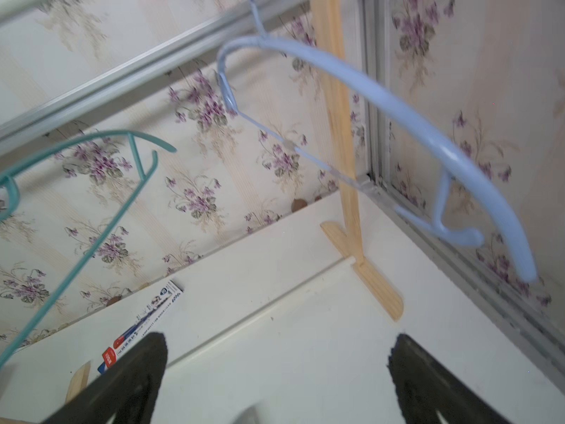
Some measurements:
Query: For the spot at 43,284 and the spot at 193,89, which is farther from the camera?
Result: The spot at 43,284
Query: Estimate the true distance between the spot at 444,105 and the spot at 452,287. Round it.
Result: About 27 centimetres
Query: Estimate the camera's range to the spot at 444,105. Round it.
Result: About 39 centimetres
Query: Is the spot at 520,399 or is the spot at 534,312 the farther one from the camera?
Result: The spot at 534,312
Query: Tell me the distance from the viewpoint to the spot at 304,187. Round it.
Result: About 62 centimetres
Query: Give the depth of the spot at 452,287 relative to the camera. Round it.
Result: About 39 centimetres
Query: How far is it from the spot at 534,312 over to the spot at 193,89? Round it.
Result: About 65 centimetres
